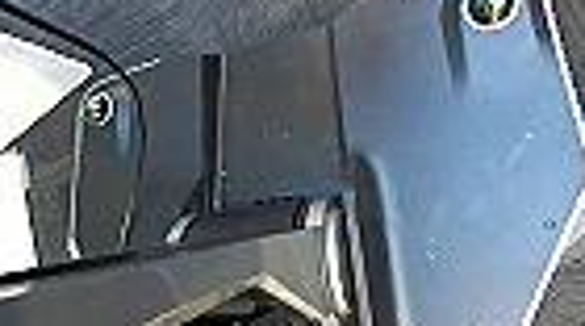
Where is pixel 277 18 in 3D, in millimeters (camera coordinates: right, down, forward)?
(-31, -312, 795)

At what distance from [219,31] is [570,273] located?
0.81 m

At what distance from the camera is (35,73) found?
2.517ft

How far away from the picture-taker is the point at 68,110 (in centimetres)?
91.0

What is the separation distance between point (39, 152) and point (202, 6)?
55.6cm

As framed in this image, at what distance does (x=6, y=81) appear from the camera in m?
0.74

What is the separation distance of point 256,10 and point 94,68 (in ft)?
1.42

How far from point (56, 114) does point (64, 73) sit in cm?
15.6

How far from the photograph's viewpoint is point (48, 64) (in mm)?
763

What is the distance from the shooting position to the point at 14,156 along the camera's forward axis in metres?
0.97

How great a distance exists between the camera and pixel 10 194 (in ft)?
3.03

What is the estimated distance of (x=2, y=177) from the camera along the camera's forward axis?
92.4cm

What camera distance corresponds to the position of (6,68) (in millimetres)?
709

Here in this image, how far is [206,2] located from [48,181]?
0.60 m

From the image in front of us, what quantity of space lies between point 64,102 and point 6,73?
19.6cm

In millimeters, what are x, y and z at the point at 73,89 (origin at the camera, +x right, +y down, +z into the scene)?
(-534, -178, 898)

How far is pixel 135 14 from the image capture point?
2.990 feet

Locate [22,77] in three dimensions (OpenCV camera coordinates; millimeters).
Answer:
(-552, -175, 756)
